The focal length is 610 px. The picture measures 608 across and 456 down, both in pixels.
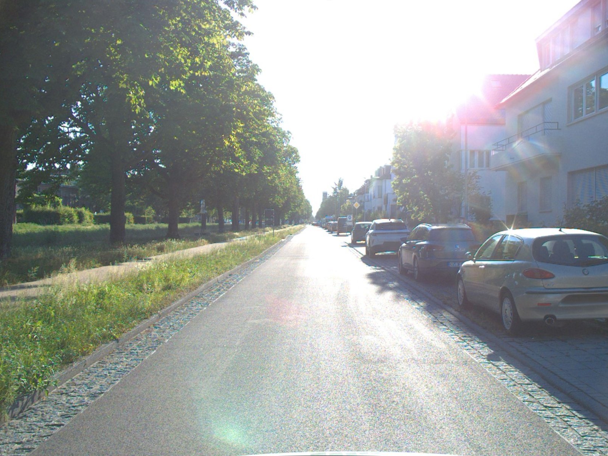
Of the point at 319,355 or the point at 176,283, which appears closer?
the point at 319,355

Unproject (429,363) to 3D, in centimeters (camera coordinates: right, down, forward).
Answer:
(138, 141, 667)

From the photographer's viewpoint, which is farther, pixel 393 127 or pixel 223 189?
pixel 223 189

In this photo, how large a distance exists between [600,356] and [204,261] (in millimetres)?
13521

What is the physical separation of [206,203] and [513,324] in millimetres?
45009

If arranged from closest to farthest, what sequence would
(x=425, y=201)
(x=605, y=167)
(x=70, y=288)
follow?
(x=70, y=288)
(x=605, y=167)
(x=425, y=201)

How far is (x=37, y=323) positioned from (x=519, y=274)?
606cm

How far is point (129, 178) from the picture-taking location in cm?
3228

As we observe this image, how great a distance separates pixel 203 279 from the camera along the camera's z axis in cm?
1416

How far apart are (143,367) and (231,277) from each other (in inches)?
382

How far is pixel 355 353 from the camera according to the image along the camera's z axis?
712 centimetres

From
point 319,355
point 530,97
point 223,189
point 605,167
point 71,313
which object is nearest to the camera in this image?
point 319,355

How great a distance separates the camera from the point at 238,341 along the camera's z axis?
7.71m

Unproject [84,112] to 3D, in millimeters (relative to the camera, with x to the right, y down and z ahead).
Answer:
(-9060, -4533, 25658)

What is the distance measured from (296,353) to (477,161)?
35.6m

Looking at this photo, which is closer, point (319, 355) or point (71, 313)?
point (319, 355)

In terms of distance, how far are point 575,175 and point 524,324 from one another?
54.0 feet

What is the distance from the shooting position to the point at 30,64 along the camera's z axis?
1357 cm

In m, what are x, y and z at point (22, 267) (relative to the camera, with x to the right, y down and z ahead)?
(-6.74, 0.90, 14.96)

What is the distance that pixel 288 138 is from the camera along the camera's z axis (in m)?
64.2

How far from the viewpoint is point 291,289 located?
13.2 meters

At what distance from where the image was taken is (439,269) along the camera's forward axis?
14932mm

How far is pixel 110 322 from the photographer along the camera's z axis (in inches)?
321
